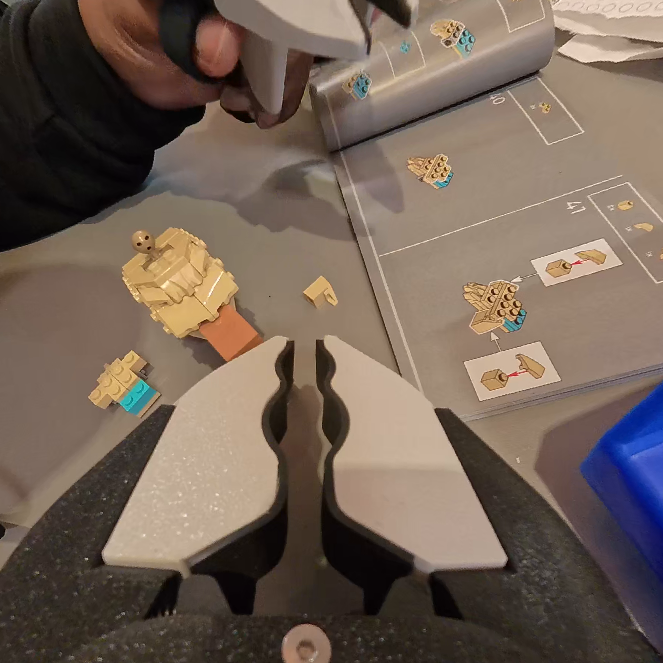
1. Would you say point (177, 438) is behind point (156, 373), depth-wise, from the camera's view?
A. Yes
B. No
B.
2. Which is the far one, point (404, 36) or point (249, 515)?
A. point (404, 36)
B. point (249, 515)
A.
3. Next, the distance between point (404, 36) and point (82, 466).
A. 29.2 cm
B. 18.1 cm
A.
